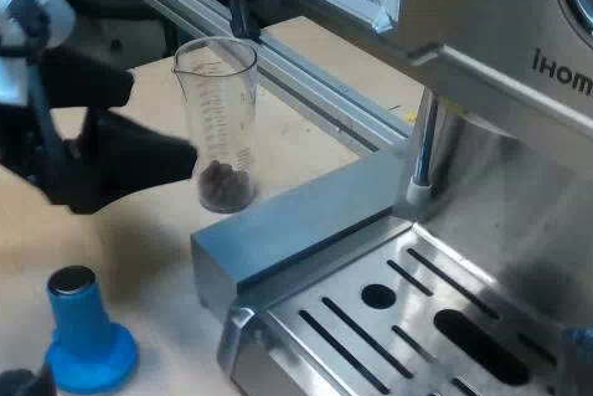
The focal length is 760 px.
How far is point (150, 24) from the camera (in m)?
2.401
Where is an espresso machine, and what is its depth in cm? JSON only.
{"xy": [577, 90], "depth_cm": 18.9}
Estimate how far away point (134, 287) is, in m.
0.487
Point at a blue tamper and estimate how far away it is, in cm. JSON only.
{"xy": [86, 335], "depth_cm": 40.4}
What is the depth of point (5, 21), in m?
0.330
